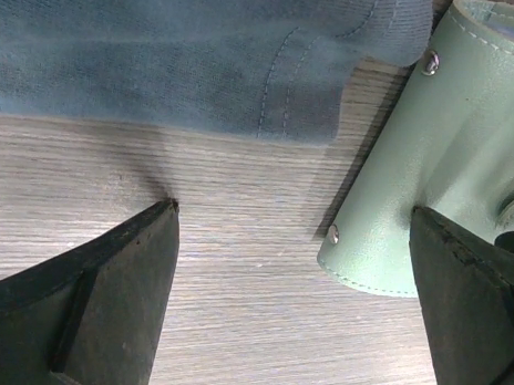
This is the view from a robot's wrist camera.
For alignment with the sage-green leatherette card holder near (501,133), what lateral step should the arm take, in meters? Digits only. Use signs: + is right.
0.06
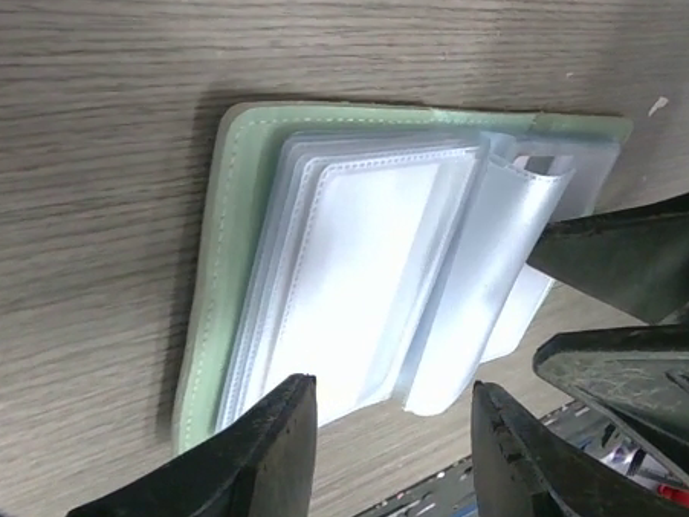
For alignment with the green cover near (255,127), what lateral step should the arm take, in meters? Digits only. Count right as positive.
-0.03
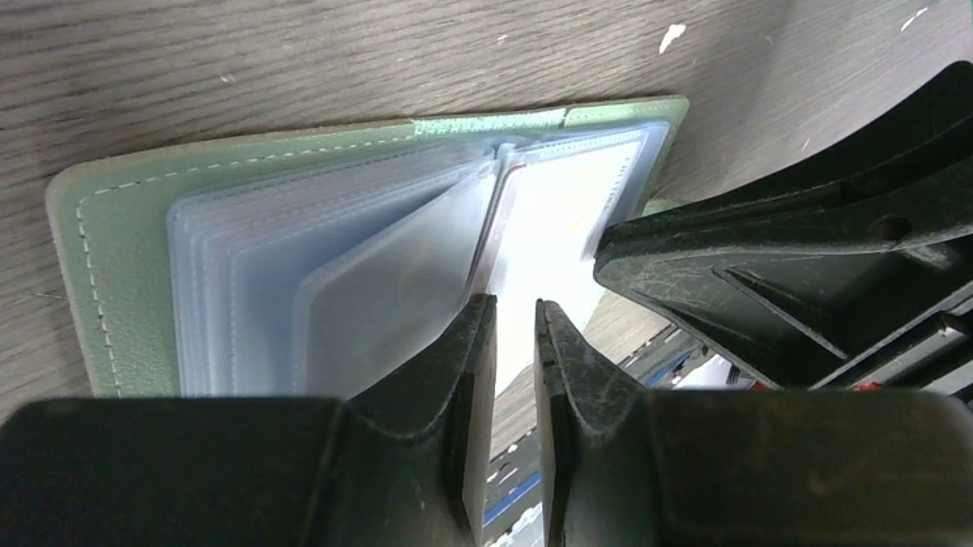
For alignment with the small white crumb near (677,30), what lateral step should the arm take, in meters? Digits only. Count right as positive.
0.05
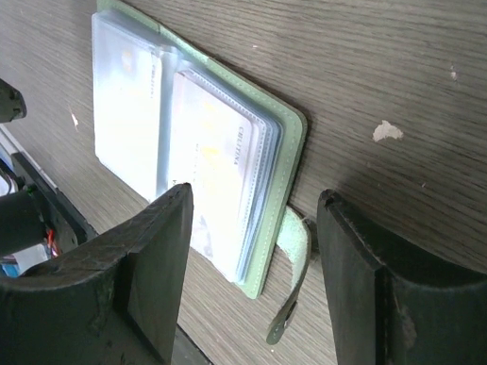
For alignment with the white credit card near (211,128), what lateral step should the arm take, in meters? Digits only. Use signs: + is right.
-0.02
